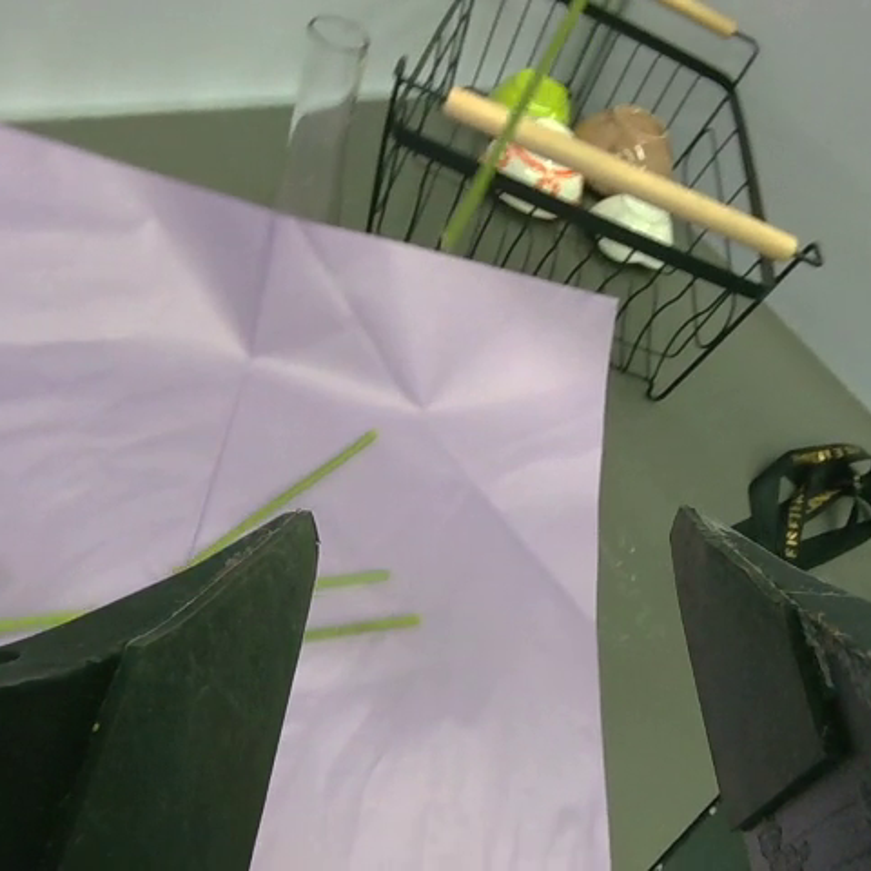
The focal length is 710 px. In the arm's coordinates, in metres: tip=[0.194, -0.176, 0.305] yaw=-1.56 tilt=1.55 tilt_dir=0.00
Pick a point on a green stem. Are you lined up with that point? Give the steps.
Green stem: pixel (483, 180)
Where the gripper would land, going straight down: (304, 805)
Offset right in the picture: about 0.038 m
Offset up in the picture: about 0.355 m
Picture right, in the arm's axes = (cos(yaw), sin(yaw)) = (cos(-1.56), sin(-1.56)) = (0.011, -1.000)
Picture up, in the arm's axes = (-sin(yaw), cos(yaw)) = (1.000, 0.011)
Move = offset right * picture right + offset up * picture up = 0.038 * (0.011, -1.000) + 0.355 * (1.000, 0.011) = (0.355, -0.034) m
New position = tip + move = (0.194, -0.176) + (0.355, -0.034) = (0.549, -0.210) m
Length of the move = sqrt(0.355^2 + (-0.034)^2) = 0.357 m
Lined up (within 0.02 m)? 0.357 >= 0.02, so no
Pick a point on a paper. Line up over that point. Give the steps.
Paper: pixel (120, 380)
Where the gripper would land, going straight down: (304, 805)
Offset right in the picture: about -0.162 m
Offset up in the picture: about 0.239 m
Picture right, in the arm's axes = (cos(yaw), sin(yaw)) = (cos(-1.56), sin(-1.56)) = (0.011, -1.000)
Picture up, in the arm's axes = (-sin(yaw), cos(yaw)) = (1.000, 0.011)
Move = offset right * picture right + offset up * picture up = -0.162 * (0.011, -1.000) + 0.239 * (1.000, 0.011) = (0.237, 0.165) m
New position = tip + move = (0.194, -0.176) + (0.237, 0.165) = (0.431, -0.011) m
Length of the move = sqrt(0.237^2 + 0.165^2) = 0.289 m
Lined up to begin with (within 0.02 m)? 0.289 >= 0.02, so no
